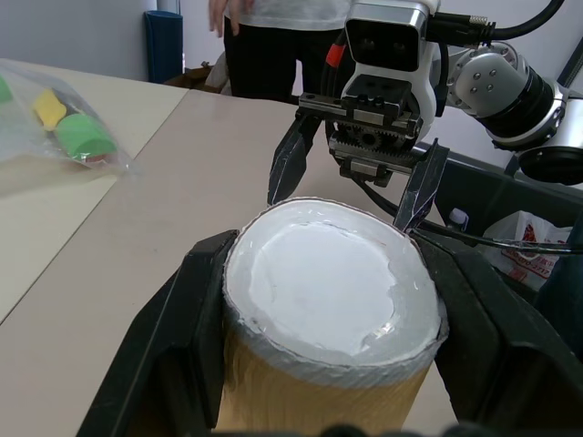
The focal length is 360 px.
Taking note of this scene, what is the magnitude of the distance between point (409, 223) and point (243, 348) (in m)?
0.115

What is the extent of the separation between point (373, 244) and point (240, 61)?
3.006 feet

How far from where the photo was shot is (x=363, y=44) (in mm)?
206

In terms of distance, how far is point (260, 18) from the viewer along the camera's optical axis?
2.778 feet

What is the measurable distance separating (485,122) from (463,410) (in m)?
0.319

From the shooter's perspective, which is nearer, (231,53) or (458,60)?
(458,60)

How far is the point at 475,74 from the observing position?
0.282 metres

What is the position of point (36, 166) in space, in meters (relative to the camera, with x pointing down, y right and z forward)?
(-0.061, -0.286, 0.400)

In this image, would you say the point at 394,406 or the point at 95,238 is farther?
the point at 95,238

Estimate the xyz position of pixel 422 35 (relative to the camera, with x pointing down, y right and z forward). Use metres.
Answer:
(-0.098, 0.069, 0.189)

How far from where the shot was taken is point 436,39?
0.197 meters

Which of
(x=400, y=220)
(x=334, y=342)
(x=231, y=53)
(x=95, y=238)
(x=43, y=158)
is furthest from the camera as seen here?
(x=231, y=53)

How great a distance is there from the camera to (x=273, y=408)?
0.229 feet

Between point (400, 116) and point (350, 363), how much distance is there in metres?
0.188

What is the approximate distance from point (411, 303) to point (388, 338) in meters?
0.011

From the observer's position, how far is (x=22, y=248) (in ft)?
1.010

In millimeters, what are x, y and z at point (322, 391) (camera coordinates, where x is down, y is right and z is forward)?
(30, 6, 64)

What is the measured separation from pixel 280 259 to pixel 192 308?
0.024 meters

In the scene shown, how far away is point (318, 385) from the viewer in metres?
0.063

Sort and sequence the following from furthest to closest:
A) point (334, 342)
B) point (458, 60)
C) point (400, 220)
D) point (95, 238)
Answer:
1. point (95, 238)
2. point (458, 60)
3. point (400, 220)
4. point (334, 342)

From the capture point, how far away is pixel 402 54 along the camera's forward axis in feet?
0.657

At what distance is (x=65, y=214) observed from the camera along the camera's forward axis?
13.78 inches

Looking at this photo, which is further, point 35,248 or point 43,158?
point 43,158
